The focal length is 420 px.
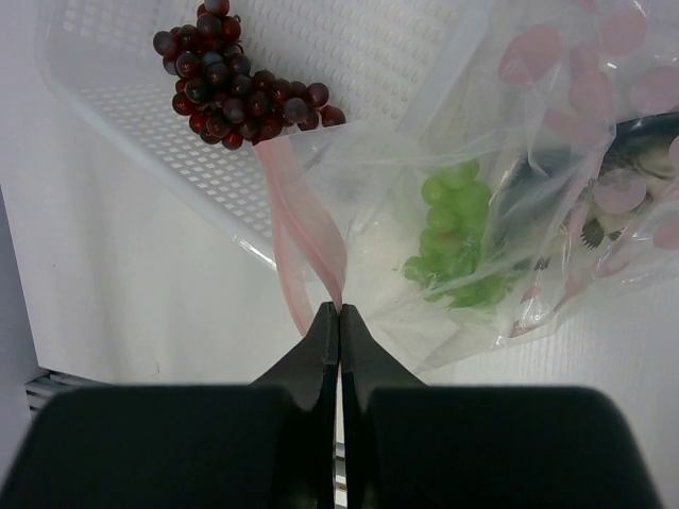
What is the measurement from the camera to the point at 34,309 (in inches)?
25.58

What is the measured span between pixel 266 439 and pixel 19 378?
873 mm

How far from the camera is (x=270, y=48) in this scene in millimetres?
382

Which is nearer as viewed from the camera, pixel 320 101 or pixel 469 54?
pixel 469 54

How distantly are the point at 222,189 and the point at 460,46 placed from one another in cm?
20.8

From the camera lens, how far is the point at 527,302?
0.33 meters

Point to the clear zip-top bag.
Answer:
(510, 190)

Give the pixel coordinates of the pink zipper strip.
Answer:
(309, 234)

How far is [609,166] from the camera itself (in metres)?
0.29

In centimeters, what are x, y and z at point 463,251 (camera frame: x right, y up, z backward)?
(9.8, 0.2, -32.6)

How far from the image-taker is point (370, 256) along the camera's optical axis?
0.37 meters

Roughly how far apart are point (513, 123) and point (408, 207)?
10.2 centimetres

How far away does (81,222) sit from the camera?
556mm

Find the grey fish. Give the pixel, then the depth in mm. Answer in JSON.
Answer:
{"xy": [627, 158], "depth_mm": 282}

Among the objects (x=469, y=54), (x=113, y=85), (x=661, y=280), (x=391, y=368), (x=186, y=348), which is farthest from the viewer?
(x=186, y=348)

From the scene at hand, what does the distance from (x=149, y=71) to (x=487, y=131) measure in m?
0.34

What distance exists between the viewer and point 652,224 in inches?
11.18

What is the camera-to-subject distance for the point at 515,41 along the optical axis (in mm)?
300

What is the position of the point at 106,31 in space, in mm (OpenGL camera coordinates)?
(-221, 212, -395)

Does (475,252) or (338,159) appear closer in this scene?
(475,252)

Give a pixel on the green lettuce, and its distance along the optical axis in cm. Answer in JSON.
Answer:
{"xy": [452, 226], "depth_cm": 33.0}
